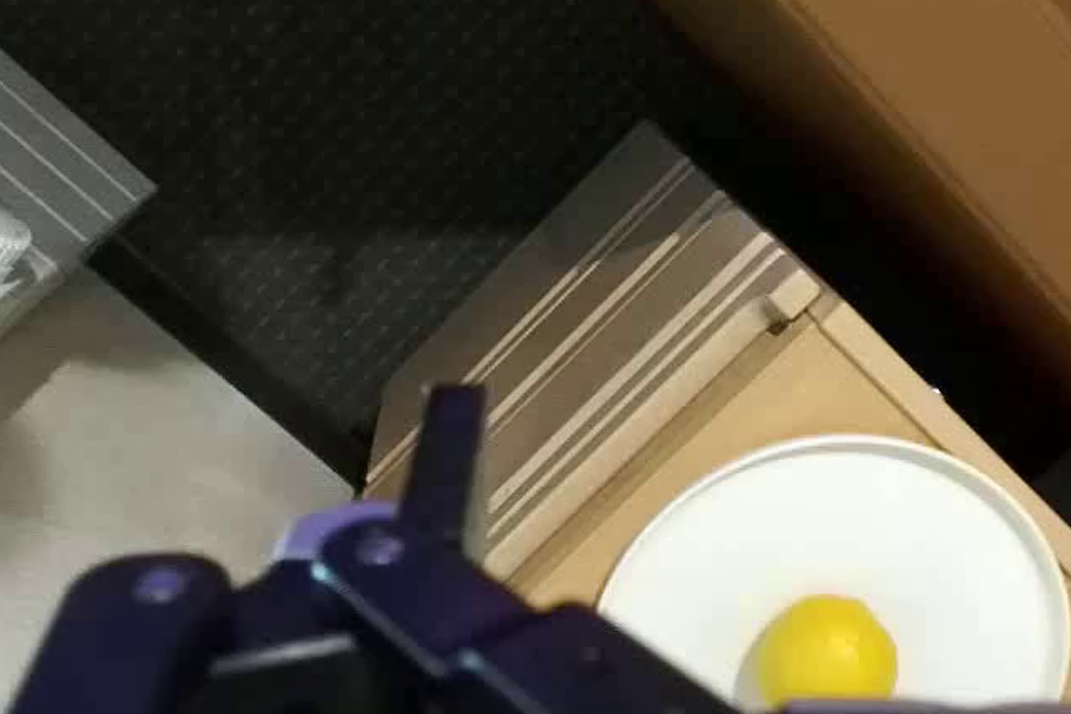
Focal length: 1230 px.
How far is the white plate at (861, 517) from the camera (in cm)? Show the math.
True span ≈ 24.6 cm
Opposite edges: (614, 571), (1058, 571)
Span in pixels = 1058 − 614 = 444 px
Depth = focal length × true span ÷ span in pixels = 1230 × 24.6 ÷ 444 = 68.1 cm
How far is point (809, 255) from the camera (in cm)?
139.4
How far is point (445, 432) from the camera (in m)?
0.142
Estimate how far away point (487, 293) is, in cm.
122.5
